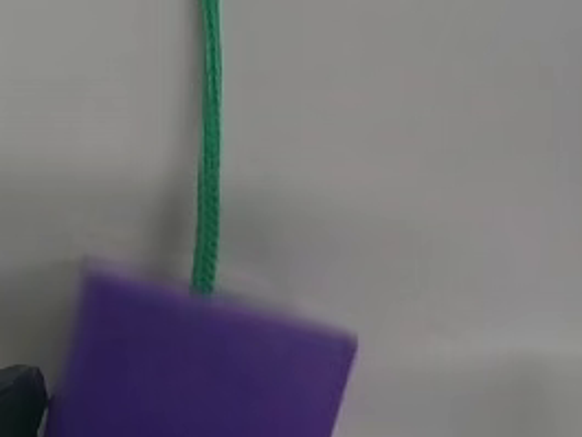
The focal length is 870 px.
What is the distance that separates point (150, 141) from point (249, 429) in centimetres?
4.0

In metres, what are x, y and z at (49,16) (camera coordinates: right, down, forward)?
(-0.029, -0.024, 0.107)

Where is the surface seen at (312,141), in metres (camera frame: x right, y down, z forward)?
(0.003, -0.009, 0.111)

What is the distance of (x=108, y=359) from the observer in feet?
0.277

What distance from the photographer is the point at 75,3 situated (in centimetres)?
10.7

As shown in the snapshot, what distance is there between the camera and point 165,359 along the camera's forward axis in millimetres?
85

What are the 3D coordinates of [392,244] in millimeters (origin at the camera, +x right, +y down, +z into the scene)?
(13, 4, 111)

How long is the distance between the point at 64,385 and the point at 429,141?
56 mm

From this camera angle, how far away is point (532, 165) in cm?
11.5

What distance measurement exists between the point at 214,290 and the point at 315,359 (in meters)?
0.025

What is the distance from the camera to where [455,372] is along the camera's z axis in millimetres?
110

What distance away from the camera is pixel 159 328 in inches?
3.35

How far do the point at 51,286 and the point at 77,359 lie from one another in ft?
0.073

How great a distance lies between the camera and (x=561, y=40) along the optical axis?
0.384 ft

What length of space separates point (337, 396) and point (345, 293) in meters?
0.025

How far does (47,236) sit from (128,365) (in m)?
0.028

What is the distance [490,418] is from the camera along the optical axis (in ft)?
0.360

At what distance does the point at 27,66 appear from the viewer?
106 mm
